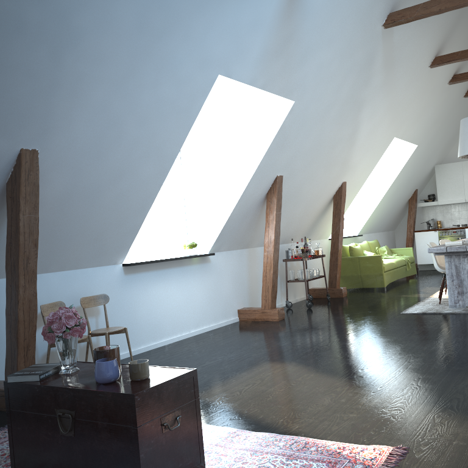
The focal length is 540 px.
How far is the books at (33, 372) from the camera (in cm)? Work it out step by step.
Edge pixels: (8, 375), (58, 372)
Actual size ≈ 26.0 cm
Apparent size = √((58 - 8)² + (375 - 372)²) = 50 px
Depth = focal length × actual size / apparent size = 540 × 26.0 / 50 = 280.8 cm
